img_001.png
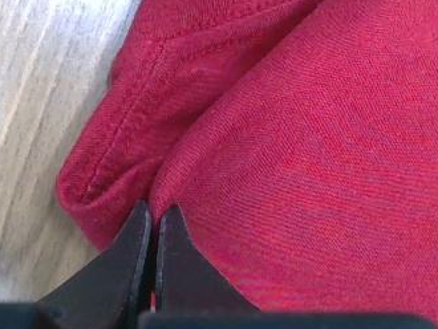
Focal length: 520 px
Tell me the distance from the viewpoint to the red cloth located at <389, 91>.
6.5 in
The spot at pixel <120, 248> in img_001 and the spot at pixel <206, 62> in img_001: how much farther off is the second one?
1.7 in
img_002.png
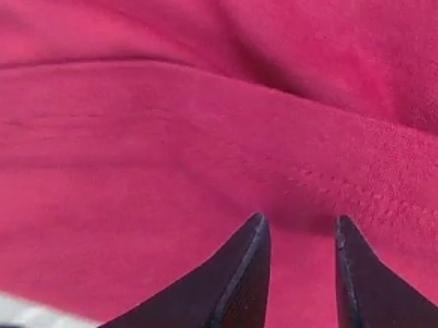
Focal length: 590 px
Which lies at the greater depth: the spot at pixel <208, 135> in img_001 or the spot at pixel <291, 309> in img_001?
The spot at pixel <291, 309> in img_001
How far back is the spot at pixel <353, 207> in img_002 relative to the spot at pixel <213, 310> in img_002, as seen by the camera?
3.4 in
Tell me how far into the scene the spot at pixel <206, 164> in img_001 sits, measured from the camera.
5.9 in
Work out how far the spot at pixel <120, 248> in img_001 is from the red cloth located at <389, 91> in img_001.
4.1 in
